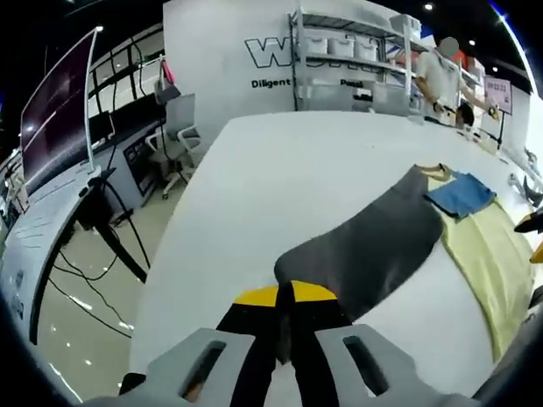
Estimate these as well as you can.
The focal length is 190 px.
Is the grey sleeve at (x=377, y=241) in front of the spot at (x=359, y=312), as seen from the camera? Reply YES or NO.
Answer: NO
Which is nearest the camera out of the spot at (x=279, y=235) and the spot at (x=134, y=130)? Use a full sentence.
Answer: Of the spot at (x=134, y=130) and the spot at (x=279, y=235), the one nearer the lens is the spot at (x=279, y=235).
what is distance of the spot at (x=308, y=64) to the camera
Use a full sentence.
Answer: Relative to the camera, the spot at (x=308, y=64) sits at a depth of 201.8 cm.
